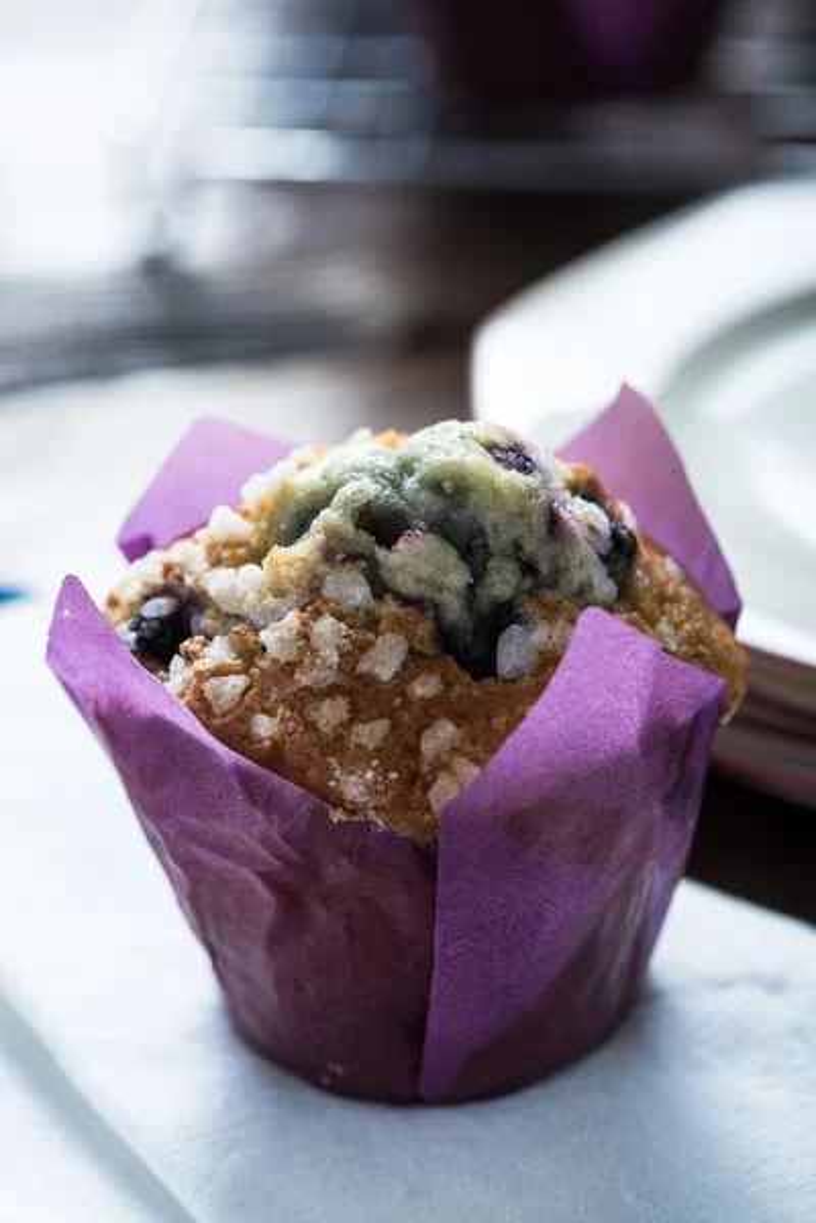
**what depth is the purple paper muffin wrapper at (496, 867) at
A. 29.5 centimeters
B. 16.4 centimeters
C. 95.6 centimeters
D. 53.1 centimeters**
A

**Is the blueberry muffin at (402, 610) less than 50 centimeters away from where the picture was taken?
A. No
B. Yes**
B

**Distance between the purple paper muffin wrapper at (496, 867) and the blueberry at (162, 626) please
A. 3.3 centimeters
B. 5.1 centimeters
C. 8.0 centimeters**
B

